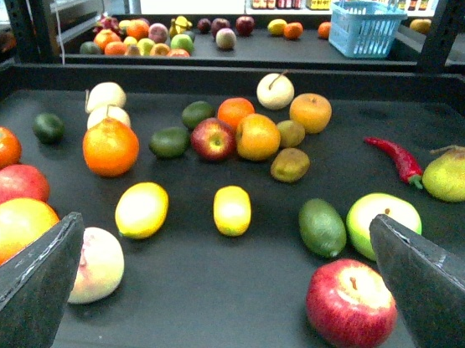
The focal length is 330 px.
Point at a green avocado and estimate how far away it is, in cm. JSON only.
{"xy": [322, 227], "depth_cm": 44.2}
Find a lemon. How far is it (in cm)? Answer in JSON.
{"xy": [142, 209], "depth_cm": 47.0}
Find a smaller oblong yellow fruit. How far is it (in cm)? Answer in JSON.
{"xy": [232, 211], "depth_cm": 47.5}
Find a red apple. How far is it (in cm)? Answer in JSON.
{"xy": [350, 304], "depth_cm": 31.2}
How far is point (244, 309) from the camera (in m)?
0.39
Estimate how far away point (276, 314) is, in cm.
38.0
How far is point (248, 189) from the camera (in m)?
0.58
